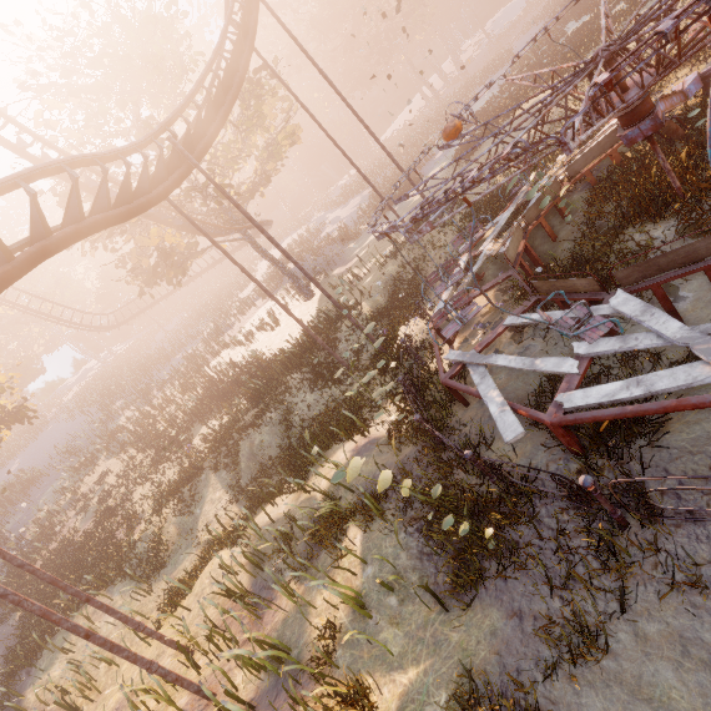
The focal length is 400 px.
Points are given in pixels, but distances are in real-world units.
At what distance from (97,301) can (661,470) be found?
61.6 m

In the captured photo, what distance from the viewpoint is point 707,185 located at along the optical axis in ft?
25.0

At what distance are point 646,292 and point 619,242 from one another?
1.46 metres

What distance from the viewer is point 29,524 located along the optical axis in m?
27.1

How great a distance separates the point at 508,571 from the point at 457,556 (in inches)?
42.1

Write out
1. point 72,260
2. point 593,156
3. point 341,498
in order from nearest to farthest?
point 341,498, point 593,156, point 72,260

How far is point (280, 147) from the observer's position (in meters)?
26.5

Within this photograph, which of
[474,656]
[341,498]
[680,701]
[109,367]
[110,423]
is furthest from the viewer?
[109,367]

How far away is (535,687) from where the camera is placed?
4.48 m

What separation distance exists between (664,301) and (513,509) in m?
4.09

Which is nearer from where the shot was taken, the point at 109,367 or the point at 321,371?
the point at 321,371

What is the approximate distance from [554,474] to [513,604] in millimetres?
1859

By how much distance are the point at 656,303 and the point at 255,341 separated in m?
24.6

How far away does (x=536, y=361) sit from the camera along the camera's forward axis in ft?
22.6

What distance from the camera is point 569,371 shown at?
20.4ft

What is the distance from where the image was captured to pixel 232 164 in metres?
23.7

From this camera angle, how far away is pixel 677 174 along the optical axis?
27.5ft

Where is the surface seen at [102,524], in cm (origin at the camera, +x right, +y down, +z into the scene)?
(-1302, 872, 2019)

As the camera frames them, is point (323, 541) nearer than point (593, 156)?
Yes

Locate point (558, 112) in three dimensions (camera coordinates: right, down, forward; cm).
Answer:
(941, -1127, 1891)

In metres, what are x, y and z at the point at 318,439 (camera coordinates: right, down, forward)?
(-1.27, 2.88, 13.50)

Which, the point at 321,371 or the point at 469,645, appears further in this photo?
the point at 321,371

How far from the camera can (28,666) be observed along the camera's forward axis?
554 inches
